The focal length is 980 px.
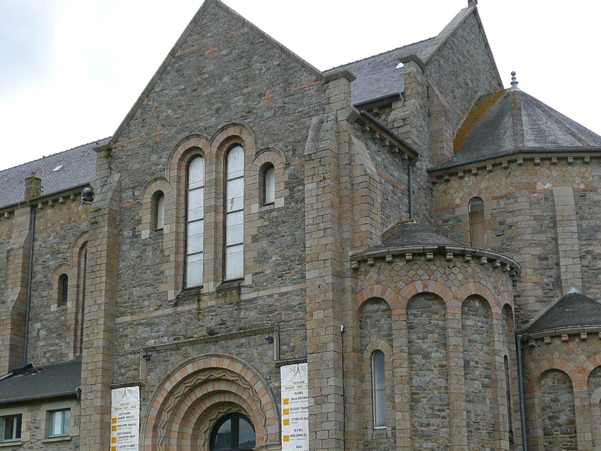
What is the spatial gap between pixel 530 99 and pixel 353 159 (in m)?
9.42

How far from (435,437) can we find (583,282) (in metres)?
7.89

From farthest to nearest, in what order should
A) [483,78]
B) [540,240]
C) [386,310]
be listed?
[483,78], [540,240], [386,310]

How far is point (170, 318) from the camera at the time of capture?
87.1ft

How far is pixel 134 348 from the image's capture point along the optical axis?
27.0 meters

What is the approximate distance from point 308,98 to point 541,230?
7744 millimetres

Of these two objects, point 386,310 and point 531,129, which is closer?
point 386,310

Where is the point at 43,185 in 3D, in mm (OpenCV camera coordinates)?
(-10426, -1621, 39786)

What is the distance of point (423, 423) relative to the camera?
879 inches

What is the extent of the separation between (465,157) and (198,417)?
1095 centimetres

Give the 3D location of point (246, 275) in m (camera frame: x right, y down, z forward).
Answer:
(-1.41, 1.32, 25.50)

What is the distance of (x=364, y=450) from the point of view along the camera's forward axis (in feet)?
74.3

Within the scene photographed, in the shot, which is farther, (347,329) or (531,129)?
(531,129)

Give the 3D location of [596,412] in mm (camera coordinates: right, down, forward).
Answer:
(7355, 4632, 23967)

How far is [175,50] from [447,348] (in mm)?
12589

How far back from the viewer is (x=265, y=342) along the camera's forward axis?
24457 mm

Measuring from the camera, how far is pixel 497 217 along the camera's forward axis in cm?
2842

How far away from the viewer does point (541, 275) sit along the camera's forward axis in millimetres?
27538

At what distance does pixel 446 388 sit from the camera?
2253cm

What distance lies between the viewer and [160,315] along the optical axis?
26786mm

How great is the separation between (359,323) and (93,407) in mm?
8254

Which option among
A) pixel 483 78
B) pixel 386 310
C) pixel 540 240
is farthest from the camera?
pixel 483 78

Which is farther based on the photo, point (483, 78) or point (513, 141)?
point (483, 78)
